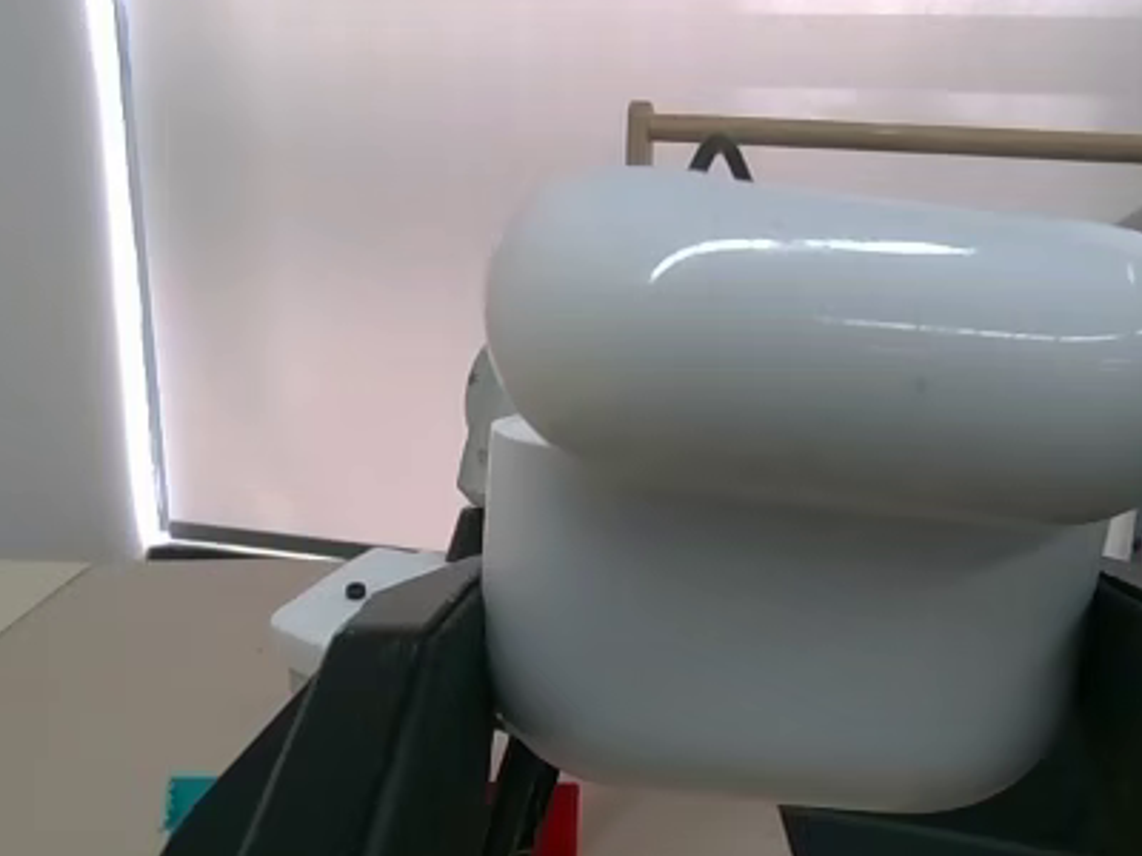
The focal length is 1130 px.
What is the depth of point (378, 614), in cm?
8.7
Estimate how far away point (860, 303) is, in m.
0.07
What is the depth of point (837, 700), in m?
0.09
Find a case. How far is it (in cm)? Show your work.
Position in the image: (835, 532)
Endpoints: (491, 459), (1104, 530)
Size in the image = √((1104 - 491)² + (530 - 459)²) = 617 px
Physical size ≈ 4.8 cm
Depth = focal length × physical size / size in the image = 1130 × 4.8 / 617 = 8.8 cm
